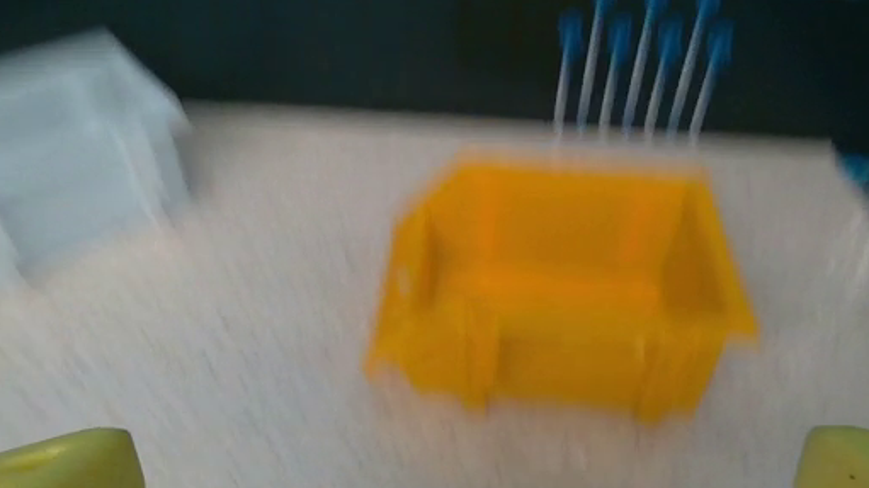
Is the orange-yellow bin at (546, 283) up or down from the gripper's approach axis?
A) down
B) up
A
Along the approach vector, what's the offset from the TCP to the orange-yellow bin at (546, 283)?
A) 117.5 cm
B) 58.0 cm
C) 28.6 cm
C
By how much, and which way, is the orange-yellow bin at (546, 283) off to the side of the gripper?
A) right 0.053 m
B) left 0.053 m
A
